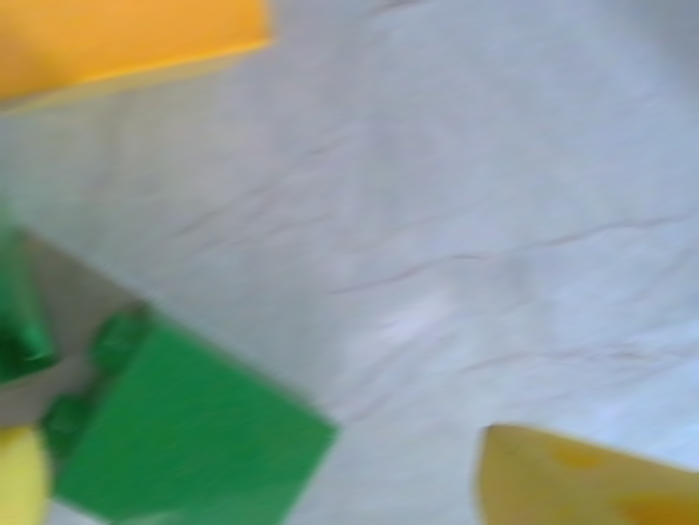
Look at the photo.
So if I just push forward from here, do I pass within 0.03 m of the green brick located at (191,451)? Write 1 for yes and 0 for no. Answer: 1
